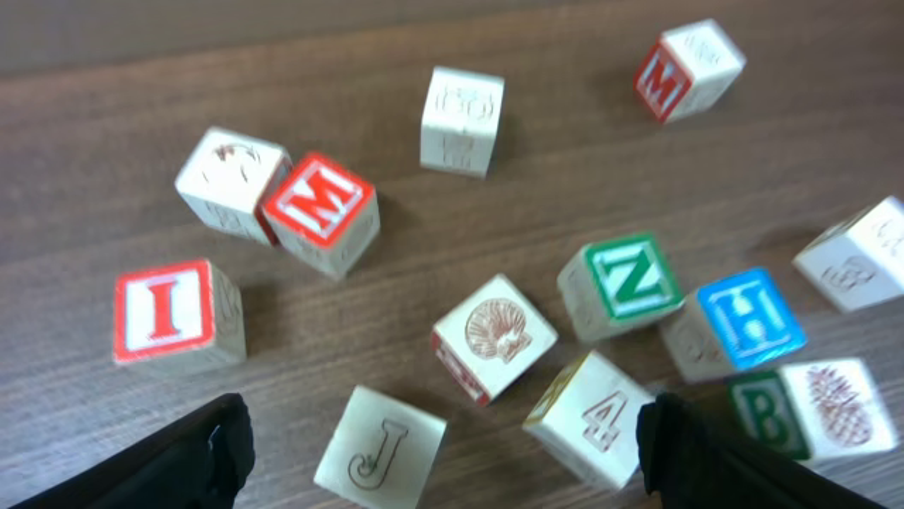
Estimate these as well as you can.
### If this image loads line by line from the bottom up, which of the white cube at pixel (x=462, y=110) or the red-faced cube at pixel (x=321, y=211) appears on screen first?
[1] the red-faced cube
[2] the white cube
[1]

### To make the red-faced cube at pixel (x=321, y=211)'s bounding box enclose the white cube at pixel (x=462, y=110) as well, do you extend it on the right or left side?
[1] left
[2] right
[2]

### Picture this frame reflected across its vertical center line. On which side of the red-faced cube at pixel (x=321, y=211), right or left, does the white cube at pixel (x=462, y=110) land?
[1] left
[2] right
[1]

